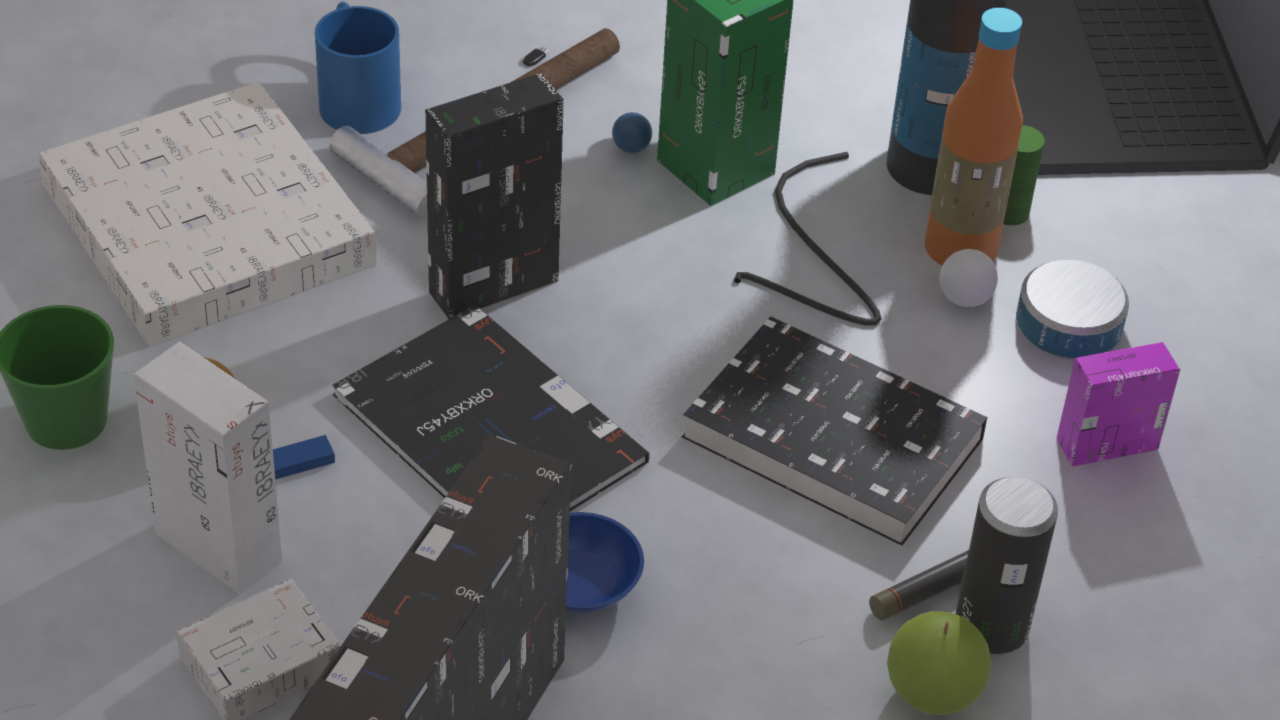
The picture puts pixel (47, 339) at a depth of 1.9m.
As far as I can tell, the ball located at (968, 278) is 2.0m from the camera.
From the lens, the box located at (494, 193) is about 1.9m away.
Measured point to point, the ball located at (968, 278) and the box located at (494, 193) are 0.4m apart.
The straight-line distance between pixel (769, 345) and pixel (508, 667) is 0.4m.
